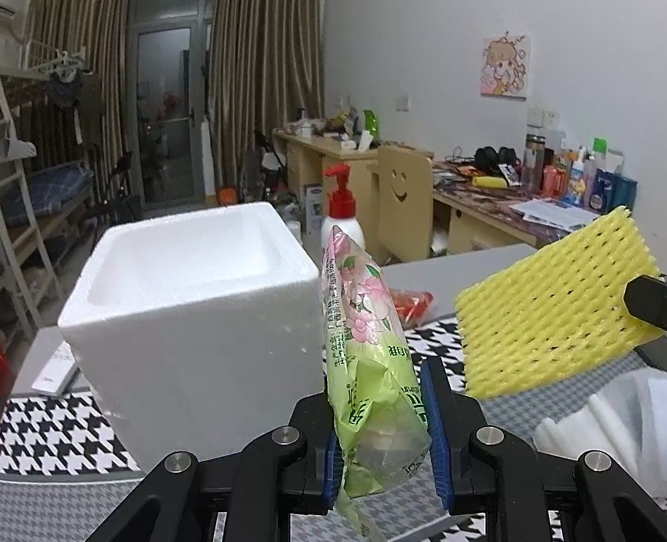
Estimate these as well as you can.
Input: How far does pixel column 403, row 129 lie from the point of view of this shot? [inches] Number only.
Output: 87.9
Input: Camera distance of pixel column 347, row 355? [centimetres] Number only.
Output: 9.1
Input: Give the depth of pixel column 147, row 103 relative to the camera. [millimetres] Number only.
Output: 3118
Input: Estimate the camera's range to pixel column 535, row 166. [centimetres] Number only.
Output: 112.1
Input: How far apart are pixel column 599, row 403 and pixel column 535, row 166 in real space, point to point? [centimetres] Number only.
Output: 113.4
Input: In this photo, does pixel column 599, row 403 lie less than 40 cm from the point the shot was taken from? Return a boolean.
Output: true
